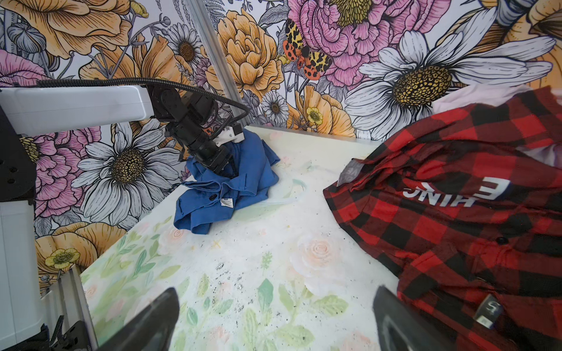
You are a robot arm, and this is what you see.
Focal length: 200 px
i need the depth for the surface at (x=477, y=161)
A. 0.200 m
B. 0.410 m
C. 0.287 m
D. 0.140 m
C. 0.287 m
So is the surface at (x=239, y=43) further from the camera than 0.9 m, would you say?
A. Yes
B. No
B. No
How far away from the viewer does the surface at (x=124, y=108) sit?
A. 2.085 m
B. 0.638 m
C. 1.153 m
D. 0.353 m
D. 0.353 m
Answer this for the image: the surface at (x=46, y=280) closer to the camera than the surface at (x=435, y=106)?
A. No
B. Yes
A. No
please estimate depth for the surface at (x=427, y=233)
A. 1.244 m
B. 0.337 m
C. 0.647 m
B. 0.337 m
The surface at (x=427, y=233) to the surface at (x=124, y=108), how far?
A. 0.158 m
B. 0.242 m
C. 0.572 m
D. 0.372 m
C. 0.572 m
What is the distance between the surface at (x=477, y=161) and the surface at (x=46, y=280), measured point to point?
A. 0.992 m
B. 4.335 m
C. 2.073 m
A. 0.992 m
